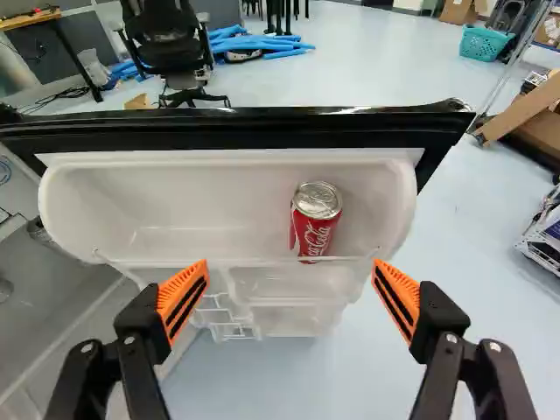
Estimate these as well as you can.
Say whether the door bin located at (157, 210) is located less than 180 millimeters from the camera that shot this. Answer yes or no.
no

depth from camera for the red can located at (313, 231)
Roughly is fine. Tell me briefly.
Close to 219 millimeters.

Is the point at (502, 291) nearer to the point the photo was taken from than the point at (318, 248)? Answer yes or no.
no

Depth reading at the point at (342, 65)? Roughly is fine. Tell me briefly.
Roughly 2599 millimeters.

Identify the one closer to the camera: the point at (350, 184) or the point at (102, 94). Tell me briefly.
I'd say the point at (350, 184).

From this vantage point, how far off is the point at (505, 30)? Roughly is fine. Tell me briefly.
The camera is 2616 millimeters from the point at (505, 30).

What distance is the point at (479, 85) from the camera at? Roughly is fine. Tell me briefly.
I'd say 2248 millimeters.

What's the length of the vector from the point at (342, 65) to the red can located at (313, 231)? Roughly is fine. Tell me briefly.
Somewhere around 3132 millimeters.

